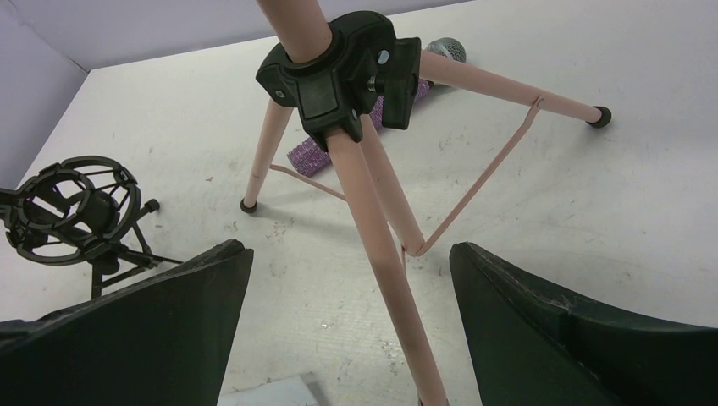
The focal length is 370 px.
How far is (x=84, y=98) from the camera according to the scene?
2.430ft

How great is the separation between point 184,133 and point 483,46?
1.488 feet

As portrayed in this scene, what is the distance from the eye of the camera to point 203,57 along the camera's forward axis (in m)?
0.662

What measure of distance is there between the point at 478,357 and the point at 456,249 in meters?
0.042

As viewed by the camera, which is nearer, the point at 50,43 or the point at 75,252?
the point at 75,252

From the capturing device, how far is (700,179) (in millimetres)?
308

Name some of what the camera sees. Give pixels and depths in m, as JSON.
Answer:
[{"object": "black hub", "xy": [339, 73], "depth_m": 0.137}]

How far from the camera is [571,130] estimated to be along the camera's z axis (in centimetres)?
36.7

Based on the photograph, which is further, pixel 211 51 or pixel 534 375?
pixel 211 51

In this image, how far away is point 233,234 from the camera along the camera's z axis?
0.448 m

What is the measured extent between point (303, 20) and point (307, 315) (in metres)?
0.299

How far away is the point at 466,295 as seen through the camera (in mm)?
131

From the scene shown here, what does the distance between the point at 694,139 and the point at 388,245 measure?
1.121 ft

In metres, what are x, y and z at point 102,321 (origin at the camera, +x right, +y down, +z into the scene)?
(-0.045, 0.021, 0.065)

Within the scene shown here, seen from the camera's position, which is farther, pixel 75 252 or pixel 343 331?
pixel 343 331

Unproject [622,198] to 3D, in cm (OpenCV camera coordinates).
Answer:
(23.5, -0.4, 32.1)

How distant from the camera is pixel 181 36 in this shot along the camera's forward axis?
0.666 meters

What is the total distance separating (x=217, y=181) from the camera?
50.0 centimetres
